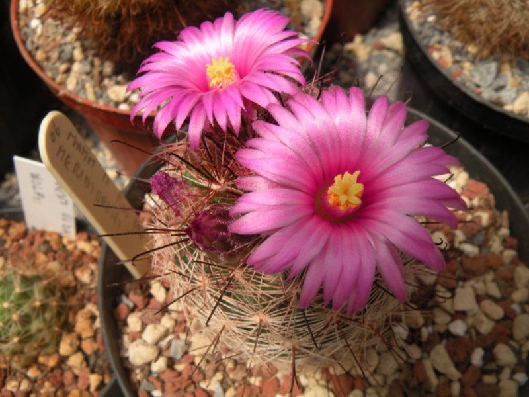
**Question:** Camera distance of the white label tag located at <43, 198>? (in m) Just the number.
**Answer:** 0.294

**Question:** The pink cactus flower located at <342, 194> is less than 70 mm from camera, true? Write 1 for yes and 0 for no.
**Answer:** 0

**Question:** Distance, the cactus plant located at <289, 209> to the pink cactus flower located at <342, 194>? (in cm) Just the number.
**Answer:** 1.4

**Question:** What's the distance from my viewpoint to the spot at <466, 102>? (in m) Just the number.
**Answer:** 0.299

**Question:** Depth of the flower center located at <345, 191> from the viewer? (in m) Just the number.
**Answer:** 0.176

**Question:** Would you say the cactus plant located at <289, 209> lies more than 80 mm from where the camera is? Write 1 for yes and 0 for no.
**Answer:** 1

